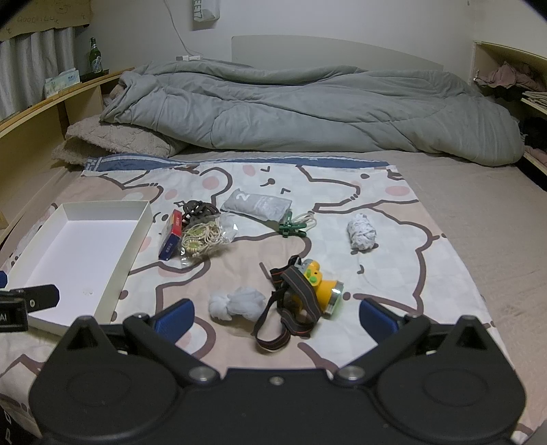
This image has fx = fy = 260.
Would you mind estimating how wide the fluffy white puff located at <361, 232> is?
4.7 centimetres.
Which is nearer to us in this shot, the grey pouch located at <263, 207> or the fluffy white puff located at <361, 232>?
The fluffy white puff.
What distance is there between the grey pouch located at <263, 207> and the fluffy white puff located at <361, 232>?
19.6 centimetres.
